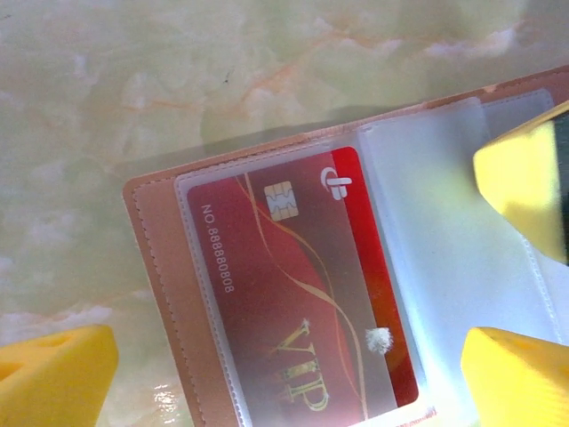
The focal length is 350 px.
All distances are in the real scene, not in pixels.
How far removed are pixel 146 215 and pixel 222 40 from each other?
0.063 metres

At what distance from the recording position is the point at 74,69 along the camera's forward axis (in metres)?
0.113

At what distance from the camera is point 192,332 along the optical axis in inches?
4.39

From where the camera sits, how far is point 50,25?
113mm

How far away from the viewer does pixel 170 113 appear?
11.5 centimetres

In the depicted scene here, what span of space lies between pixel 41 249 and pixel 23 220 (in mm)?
11

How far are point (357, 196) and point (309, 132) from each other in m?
0.026

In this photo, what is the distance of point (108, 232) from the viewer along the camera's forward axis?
11.4 cm

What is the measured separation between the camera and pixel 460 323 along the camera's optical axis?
11.6 centimetres

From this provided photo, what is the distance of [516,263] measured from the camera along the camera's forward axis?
0.118 m

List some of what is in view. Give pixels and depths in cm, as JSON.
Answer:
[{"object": "card holder", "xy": [168, 294], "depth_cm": 11.1}, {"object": "red credit card", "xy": [293, 294], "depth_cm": 10.9}]

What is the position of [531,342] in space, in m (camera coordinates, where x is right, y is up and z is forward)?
(0.055, -0.029, 0.077)

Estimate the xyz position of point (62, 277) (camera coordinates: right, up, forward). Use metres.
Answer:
(-0.073, -0.021, 0.113)

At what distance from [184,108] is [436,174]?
8.6 cm

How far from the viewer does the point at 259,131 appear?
117 millimetres
